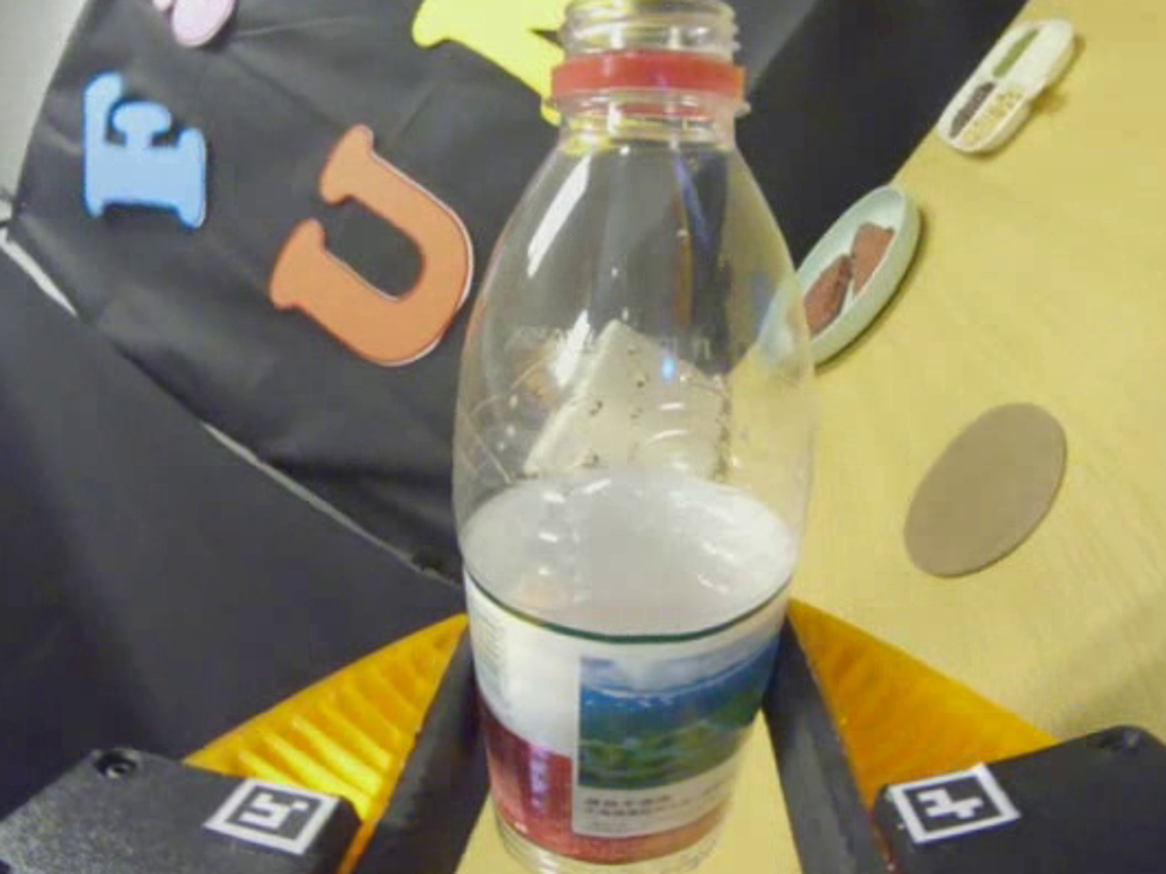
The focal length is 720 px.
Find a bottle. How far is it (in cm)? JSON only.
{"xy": [637, 424], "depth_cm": 9.5}
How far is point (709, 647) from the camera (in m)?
0.097
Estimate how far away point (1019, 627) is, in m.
0.220
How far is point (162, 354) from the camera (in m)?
1.058
